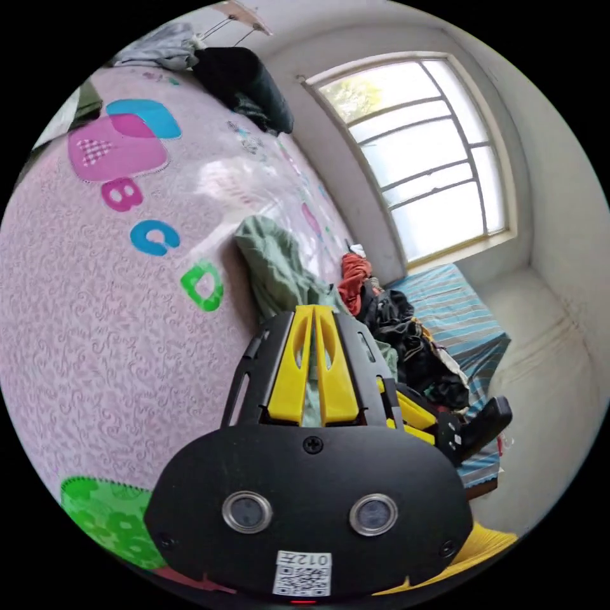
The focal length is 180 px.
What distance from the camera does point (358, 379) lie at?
7.3 centimetres

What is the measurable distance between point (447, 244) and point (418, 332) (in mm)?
2020

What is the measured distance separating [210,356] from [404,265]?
235.0 cm

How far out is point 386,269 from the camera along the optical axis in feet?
6.672

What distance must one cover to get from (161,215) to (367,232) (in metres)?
2.006

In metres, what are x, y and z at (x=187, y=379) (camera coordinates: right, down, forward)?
(-0.086, 0.050, 0.105)

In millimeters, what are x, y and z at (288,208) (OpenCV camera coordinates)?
(-49, -264, 420)

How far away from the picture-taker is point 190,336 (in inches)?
4.66

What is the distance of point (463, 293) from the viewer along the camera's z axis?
1388 millimetres

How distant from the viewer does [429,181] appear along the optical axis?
1.449 m

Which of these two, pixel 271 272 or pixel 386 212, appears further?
pixel 386 212

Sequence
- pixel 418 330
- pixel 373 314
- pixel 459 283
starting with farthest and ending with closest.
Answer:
pixel 459 283
pixel 418 330
pixel 373 314

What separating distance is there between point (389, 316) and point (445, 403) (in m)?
0.554

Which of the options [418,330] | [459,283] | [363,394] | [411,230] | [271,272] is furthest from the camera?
[411,230]

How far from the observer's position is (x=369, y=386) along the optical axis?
0.070 meters

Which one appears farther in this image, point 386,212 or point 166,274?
point 386,212

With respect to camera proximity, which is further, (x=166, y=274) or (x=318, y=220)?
(x=318, y=220)

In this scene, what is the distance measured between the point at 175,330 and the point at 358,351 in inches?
4.81

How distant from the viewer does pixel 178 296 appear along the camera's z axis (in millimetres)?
116

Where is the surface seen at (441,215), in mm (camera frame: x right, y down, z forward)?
(1707, -1201, 1677)

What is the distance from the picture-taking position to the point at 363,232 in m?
1.795

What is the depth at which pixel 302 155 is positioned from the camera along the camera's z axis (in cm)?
112.7

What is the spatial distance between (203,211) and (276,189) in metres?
0.311
